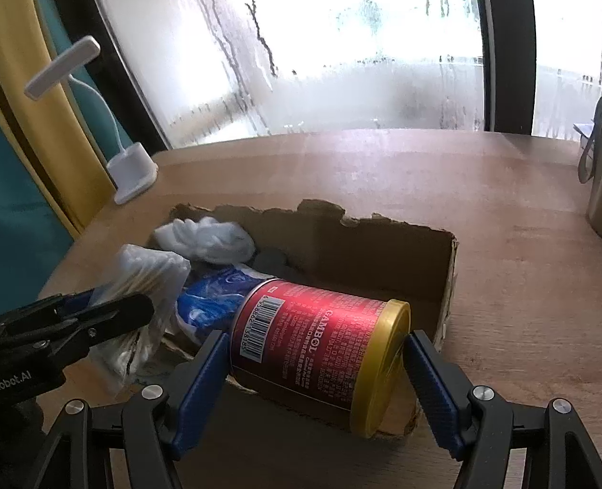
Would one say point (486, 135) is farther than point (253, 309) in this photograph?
Yes

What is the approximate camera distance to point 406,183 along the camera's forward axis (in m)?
0.312

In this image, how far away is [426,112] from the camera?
42.7 cm

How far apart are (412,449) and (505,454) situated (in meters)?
0.127

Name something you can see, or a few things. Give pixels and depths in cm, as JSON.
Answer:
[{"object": "red can", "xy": [316, 338], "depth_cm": 9.6}]

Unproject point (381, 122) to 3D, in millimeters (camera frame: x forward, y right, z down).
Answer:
(474, 139, -216)

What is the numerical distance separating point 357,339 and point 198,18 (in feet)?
1.977

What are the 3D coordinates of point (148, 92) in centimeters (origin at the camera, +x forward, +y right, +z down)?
(59.5, -38.4, -38.0)

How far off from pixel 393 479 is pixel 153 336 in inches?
6.56

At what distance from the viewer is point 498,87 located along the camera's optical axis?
303mm

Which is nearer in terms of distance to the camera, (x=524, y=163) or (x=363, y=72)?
(x=524, y=163)

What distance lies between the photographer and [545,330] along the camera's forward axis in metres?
0.154

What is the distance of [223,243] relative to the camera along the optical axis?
9.08 inches

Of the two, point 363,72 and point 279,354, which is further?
point 363,72

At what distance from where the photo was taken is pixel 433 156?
13.14 inches

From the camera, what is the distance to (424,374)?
85 mm

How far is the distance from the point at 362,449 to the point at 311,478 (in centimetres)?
3.9

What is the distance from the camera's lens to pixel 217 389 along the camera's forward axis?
0.311 feet
